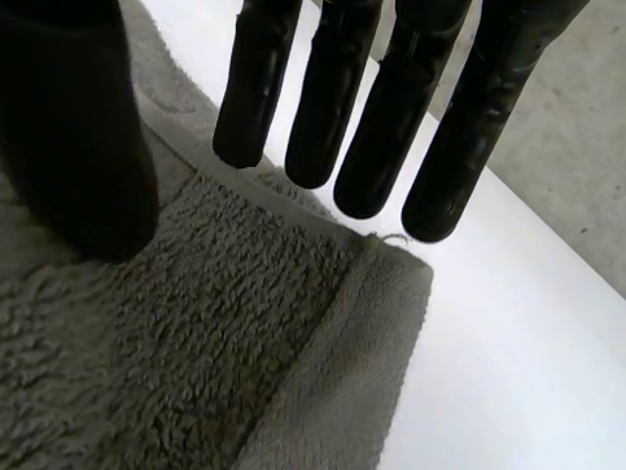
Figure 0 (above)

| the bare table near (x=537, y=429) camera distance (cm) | 20.1 |
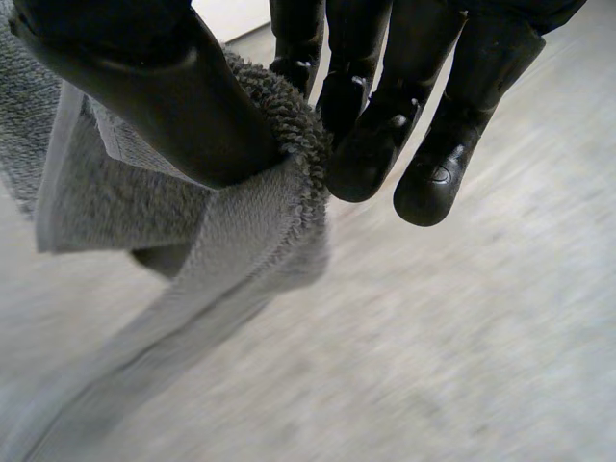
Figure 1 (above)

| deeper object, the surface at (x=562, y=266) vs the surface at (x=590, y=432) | surface at (x=562, y=266) |
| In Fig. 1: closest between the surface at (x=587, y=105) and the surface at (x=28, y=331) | surface at (x=28, y=331) |
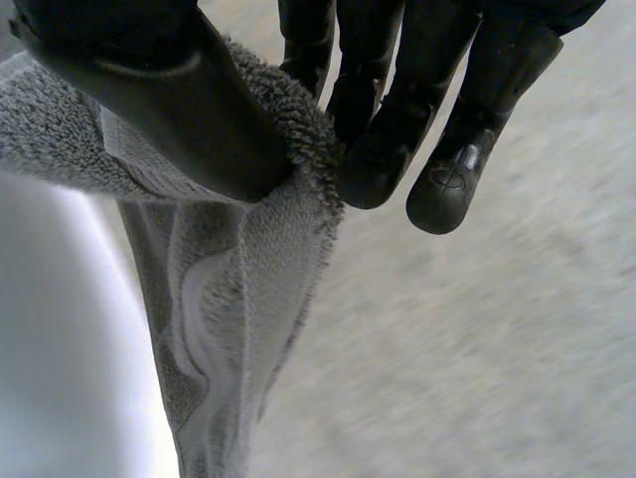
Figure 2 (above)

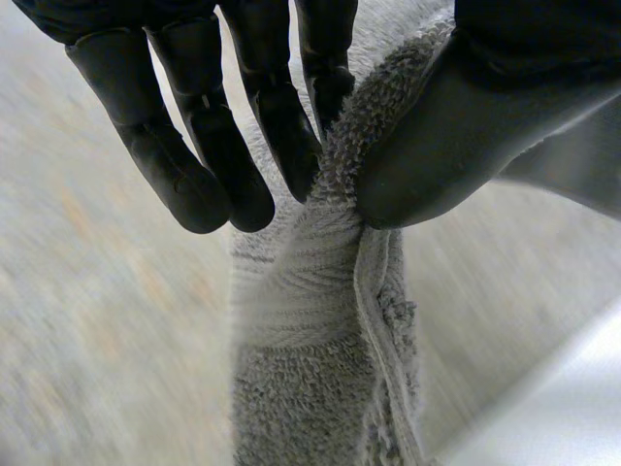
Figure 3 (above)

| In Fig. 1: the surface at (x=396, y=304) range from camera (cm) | 59.5 |
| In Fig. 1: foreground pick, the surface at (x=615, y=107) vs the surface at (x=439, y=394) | surface at (x=439, y=394) |
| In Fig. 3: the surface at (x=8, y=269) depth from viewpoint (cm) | 51.1 |
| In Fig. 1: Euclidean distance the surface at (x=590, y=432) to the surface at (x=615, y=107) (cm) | 62.7 |
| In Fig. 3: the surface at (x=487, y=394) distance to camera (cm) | 60.6 |
